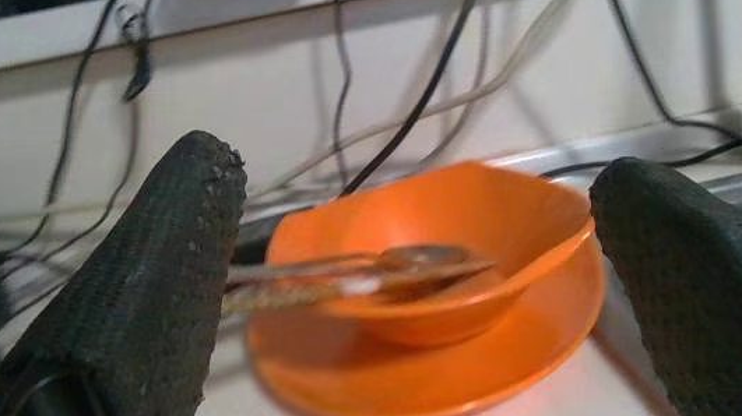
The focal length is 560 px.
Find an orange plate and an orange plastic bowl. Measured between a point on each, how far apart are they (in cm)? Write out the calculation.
Orange plate: pixel (334, 373), depth ≈ 30.0 cm
Orange plastic bowl: pixel (527, 222), depth ≈ 36.4 cm
Offset across the image ≈ 14.1 cm
Depth offset = 36.4 - 30.0 = 6.4 cm
Straight-line distance = sqrt(offset across the image^2 + depth offset^2) = sqrt(14.1^2 + 6.4^2) = 15.5 cm
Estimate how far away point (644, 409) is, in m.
0.247
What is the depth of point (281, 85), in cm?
48.2
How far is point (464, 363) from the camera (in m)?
0.288
